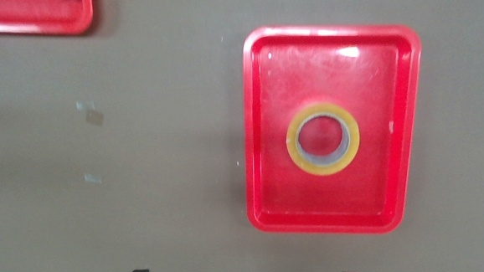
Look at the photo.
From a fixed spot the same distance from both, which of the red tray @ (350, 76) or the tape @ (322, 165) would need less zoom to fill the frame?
the red tray
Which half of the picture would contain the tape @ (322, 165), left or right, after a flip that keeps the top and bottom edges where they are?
left
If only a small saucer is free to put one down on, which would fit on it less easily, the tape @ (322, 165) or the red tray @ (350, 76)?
the red tray
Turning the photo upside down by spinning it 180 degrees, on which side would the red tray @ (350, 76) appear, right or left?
left
